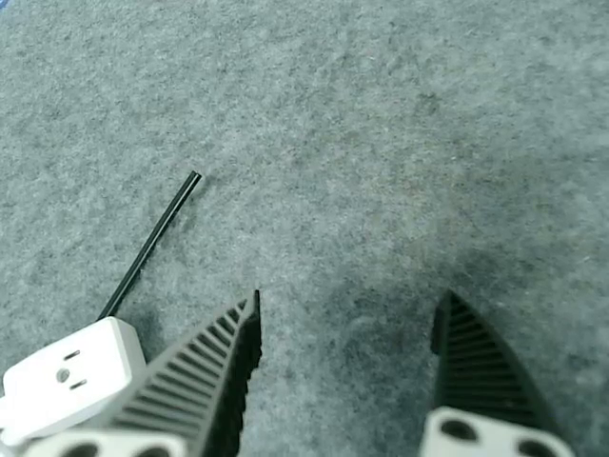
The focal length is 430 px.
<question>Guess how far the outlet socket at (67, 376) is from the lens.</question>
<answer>about 15.7 centimeters</answer>
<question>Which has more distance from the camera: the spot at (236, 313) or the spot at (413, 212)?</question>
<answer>the spot at (413, 212)</answer>
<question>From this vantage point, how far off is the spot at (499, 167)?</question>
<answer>about 15.7 centimeters</answer>
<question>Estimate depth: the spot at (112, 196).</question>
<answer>about 20.2 centimeters</answer>
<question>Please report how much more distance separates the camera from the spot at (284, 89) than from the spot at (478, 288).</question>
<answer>about 4.8 centimeters</answer>
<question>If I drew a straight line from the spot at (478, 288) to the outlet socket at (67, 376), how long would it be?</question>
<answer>about 15.0 centimeters</answer>
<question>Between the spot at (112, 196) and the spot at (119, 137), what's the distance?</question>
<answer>about 3.2 centimeters</answer>
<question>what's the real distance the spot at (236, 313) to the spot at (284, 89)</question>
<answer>about 11.8 centimeters</answer>
